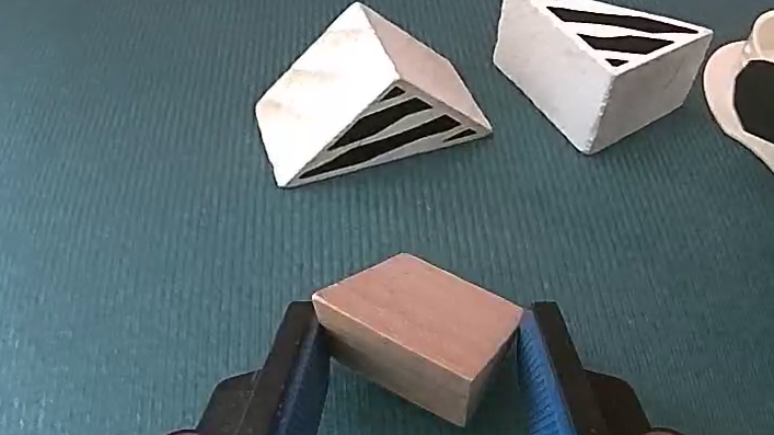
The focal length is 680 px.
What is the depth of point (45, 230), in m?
0.147
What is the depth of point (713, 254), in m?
0.160
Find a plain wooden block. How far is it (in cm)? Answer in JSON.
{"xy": [423, 331], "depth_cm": 10.9}
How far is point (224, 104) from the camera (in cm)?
18.0
